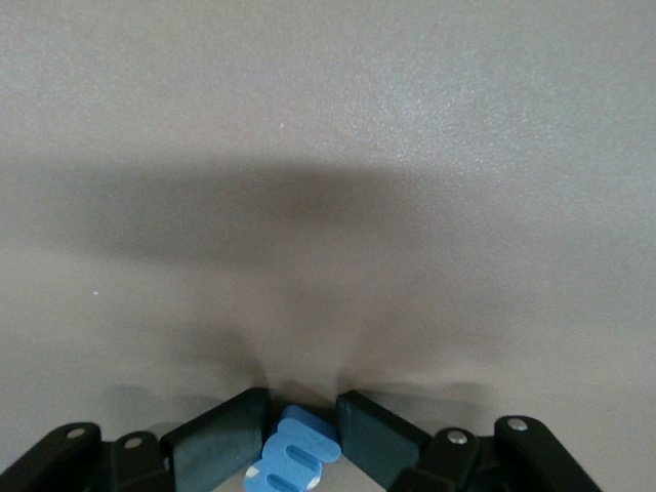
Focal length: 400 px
What's the 3D distance the blue letter at pixel (294,455) to the point at (369,368)?
A: 24 mm B: 38 mm
=> B
What distance is there between the point at (384,185) and the point at (375,145) in millimeters?
=> 12 mm.
the camera and the point at (360,432) less than 160 mm apart?
A: Yes B: No
=> A
What's the camera depth reading for the blue letter at pixel (294,455)?
A: 88 mm B: 197 mm C: 59 mm D: 132 mm
=> D
Find the depth of the point at (250,400).
A: 130 mm B: 259 mm
=> A
What's the camera depth reading for the point at (384,185)?
A: 387 mm B: 218 mm C: 122 mm D: 687 mm
=> C
In this picture, how far from the camera is the point at (632,46)?
A: 26 mm B: 113 mm C: 69 mm D: 43 mm
=> B
What distance separates the point at (71,376) from the camera?
A: 34 mm B: 138 mm C: 55 mm D: 87 mm
=> B
